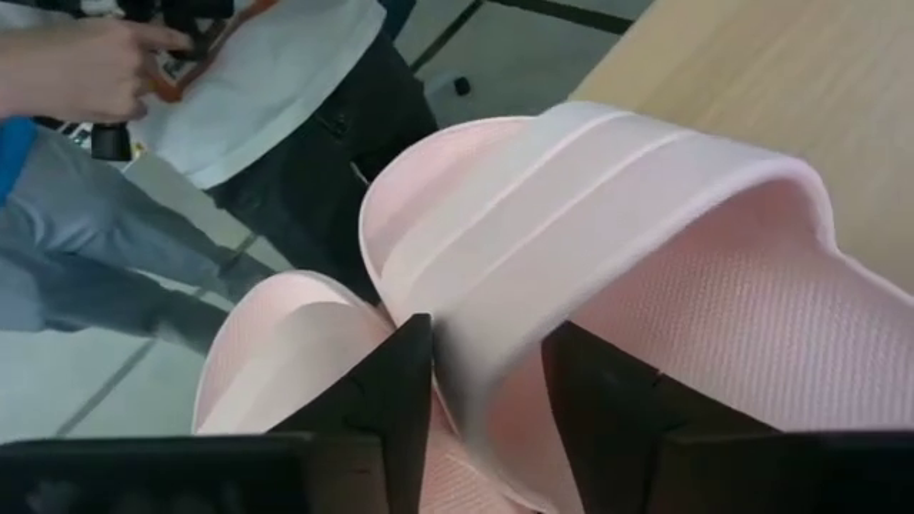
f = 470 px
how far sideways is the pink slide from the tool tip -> 2.0 cm to the right
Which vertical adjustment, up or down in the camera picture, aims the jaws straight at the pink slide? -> Up
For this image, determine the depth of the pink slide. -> Roughly 9.4 cm
